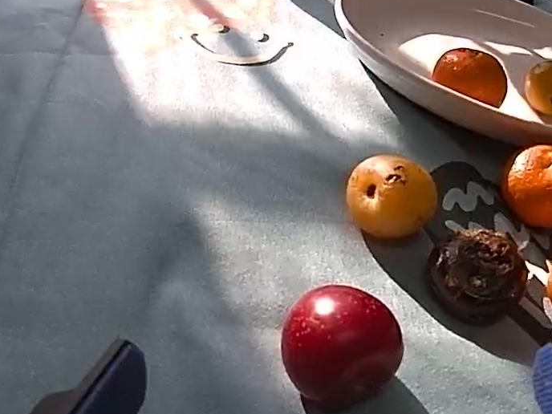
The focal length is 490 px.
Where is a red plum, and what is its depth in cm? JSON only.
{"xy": [342, 345], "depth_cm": 14.3}
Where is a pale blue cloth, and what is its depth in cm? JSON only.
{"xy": [57, 175], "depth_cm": 20.9}
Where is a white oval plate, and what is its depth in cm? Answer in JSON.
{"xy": [394, 32], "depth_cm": 37.8}
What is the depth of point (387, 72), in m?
0.277
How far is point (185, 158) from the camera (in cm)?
23.4
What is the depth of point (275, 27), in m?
0.359
